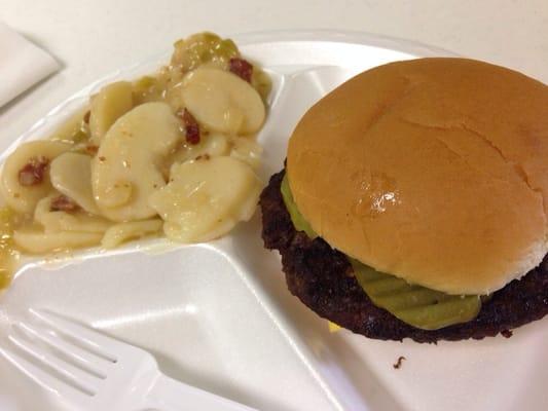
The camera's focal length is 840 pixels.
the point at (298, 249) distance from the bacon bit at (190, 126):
74 millimeters
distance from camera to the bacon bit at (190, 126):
328 millimeters
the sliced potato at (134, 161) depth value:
315 millimeters
